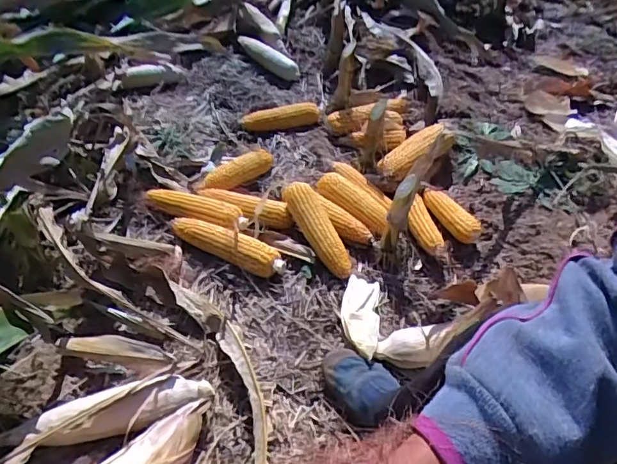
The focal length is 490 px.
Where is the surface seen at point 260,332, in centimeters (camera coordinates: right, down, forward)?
(-8.4, 17.6, 85.2)

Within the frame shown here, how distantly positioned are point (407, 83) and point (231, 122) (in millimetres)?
522

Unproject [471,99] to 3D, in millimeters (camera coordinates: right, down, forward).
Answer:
(452, -367, 1352)

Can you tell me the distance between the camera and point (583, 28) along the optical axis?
196.6cm

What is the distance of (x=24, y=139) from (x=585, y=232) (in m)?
1.080

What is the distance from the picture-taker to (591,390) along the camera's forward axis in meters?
0.264

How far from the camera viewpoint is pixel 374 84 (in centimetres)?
144.4

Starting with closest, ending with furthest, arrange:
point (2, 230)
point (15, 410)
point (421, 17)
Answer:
point (15, 410)
point (2, 230)
point (421, 17)

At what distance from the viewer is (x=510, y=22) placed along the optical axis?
1787mm

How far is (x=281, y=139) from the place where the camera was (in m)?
1.246

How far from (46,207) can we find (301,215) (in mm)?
458

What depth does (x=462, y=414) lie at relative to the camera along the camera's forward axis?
0.912ft

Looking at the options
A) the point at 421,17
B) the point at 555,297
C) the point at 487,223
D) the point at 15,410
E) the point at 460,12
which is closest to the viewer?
the point at 555,297

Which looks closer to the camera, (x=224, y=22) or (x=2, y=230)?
(x=2, y=230)

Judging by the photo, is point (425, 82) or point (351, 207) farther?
point (425, 82)

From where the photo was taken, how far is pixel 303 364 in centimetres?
80.6

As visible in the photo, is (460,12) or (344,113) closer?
(344,113)

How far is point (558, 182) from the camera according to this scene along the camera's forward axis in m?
1.158

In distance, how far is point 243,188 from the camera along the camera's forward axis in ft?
3.536

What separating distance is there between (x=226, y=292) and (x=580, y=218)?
2.616 feet

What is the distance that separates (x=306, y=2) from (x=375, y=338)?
1.393 meters

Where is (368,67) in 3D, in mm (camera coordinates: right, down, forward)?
(180, -489, 1451)

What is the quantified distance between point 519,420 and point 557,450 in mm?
25
